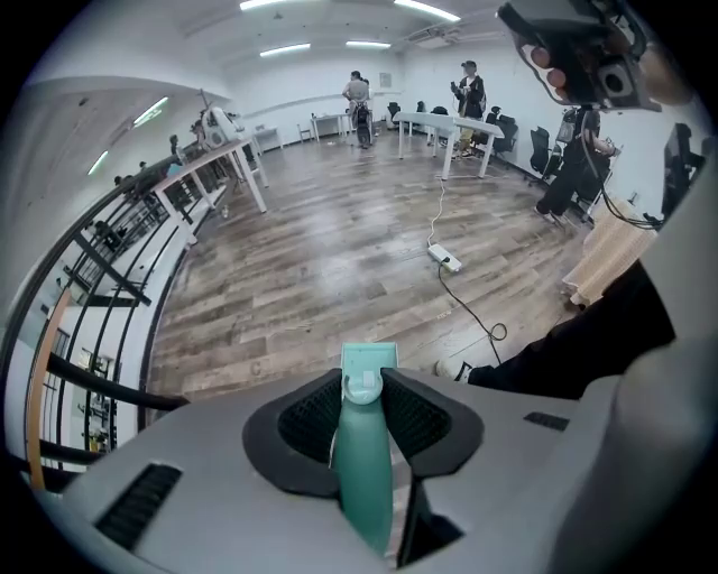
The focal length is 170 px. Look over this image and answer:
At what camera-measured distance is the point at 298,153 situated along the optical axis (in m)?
3.59

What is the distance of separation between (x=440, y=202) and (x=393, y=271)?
1.05 metres

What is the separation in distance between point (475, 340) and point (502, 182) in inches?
107.22

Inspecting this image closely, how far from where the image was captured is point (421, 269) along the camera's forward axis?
968 mm

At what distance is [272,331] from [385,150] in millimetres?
3787

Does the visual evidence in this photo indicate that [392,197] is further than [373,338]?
Yes

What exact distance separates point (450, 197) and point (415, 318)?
4.740 ft

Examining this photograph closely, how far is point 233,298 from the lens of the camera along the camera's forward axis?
935 millimetres

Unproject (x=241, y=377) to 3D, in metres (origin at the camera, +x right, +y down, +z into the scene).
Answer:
(-0.569, 0.441, 0.653)

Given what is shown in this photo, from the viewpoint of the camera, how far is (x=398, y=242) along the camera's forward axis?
1121mm

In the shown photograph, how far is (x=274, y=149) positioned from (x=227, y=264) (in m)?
6.38

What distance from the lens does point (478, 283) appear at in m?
0.88

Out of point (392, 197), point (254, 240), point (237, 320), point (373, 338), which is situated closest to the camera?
point (373, 338)

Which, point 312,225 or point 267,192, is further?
point 267,192

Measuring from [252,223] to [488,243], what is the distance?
2.11 meters

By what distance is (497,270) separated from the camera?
92.6 cm

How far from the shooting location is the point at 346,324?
79.6cm

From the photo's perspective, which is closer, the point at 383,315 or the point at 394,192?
the point at 383,315

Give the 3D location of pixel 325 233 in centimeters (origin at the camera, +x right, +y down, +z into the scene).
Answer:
(-26.6, -39.0, 124.0)

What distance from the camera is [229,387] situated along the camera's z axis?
0.62 m

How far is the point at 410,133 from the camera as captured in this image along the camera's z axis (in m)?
4.17

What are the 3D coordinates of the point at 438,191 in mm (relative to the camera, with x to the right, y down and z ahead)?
(833, -1020, 1608)

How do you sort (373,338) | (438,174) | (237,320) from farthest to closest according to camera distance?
(438,174) > (237,320) > (373,338)
